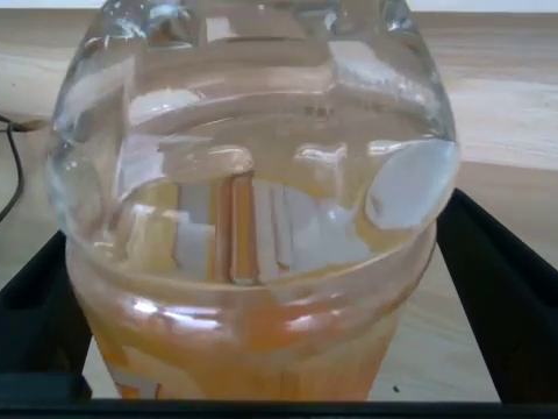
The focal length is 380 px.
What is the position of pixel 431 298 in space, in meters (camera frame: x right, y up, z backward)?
(0.099, -0.058, -0.256)

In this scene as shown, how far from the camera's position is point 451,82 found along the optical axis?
38.9 cm

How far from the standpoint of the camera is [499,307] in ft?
0.29

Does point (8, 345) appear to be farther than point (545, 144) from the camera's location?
No

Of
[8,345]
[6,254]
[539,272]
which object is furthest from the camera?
[6,254]

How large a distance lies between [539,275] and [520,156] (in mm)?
387

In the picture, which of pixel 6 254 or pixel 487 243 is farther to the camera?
pixel 6 254

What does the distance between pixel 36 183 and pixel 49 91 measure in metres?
0.21

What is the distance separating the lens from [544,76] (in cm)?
37.4

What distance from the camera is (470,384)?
20.6 centimetres

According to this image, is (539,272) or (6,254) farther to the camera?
(6,254)

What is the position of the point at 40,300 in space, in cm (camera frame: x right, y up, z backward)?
(-5.0, -1.9, -7.6)

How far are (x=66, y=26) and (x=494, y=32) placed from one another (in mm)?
482

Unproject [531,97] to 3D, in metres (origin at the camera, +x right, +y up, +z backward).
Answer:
(0.243, 0.109, -0.385)

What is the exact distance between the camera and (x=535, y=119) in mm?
394

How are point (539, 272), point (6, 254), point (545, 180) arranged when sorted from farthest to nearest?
point (545, 180) > point (6, 254) > point (539, 272)

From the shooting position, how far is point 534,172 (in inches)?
15.86

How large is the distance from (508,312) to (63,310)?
0.313 feet

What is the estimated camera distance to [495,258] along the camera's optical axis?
90mm

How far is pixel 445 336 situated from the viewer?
23.1 centimetres

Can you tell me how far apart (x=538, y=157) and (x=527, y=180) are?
40mm

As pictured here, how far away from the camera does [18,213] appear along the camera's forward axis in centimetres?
33.9
